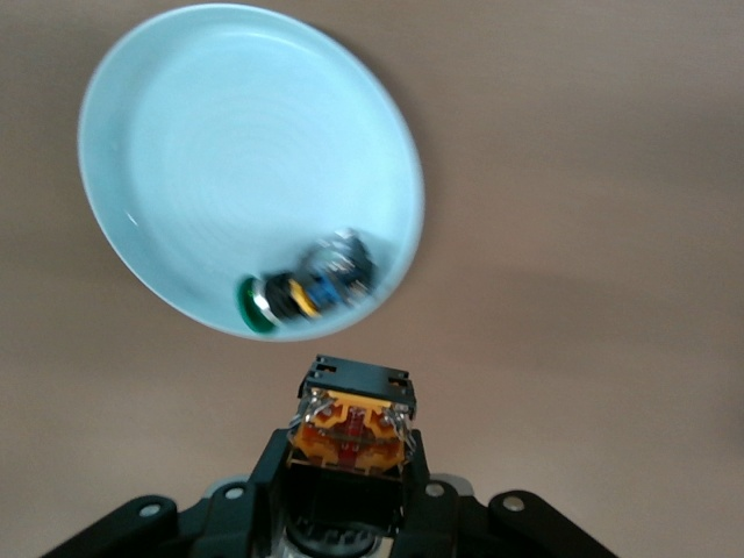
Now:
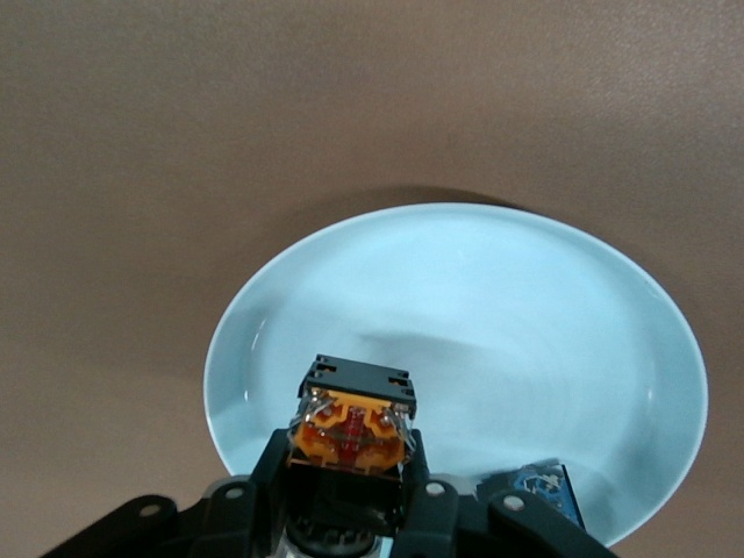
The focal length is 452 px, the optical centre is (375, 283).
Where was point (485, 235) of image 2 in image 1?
[247, 40]
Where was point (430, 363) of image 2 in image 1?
[242, 153]
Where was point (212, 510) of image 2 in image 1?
on the gripper
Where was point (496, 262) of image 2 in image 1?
[261, 61]
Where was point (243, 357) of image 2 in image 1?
[112, 160]
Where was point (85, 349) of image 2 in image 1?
[7, 178]
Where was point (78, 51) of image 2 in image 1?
out of view
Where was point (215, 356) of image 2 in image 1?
[86, 153]
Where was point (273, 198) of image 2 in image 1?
[109, 31]
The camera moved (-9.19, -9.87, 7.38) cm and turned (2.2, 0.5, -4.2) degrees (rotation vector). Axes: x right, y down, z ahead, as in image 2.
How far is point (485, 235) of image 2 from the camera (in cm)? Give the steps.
In image 1: (247, 40)
Lens distortion: small
With the camera's turn undone = (247, 40) rotated by (-2.2, -0.5, 4.2) degrees = (263, 53)
Shift in x = 263 - 485 = -222 px
Pixels from centre = 263 - 375 = -112 px
Depth = (focal length * move right - pixels from centre * move ahead) / shift = (452 * (-9.19) - (-112) * 7.38) / (-222) = (-4153.88 - (-826.56)) / (-222) = -3327.32 / (-222) = 15.0 cm
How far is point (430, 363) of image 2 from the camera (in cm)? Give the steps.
In image 1: (242, 153)
Lens distortion: small
With the camera's turn undone = (242, 153) rotated by (-2.2, -0.5, 4.2) degrees = (248, 162)
Shift in y = 162 - 363 = -201 px
Pixels from centre = 162 - 283 = -121 px
Depth = (focal length * move down - pixels from centre * move ahead) / shift = (452 * (-9.87) - (-121) * 7.38) / (-201) = (-4461.24 - (-892.98)) / (-201) = -3568.26 / (-201) = 17.8 cm
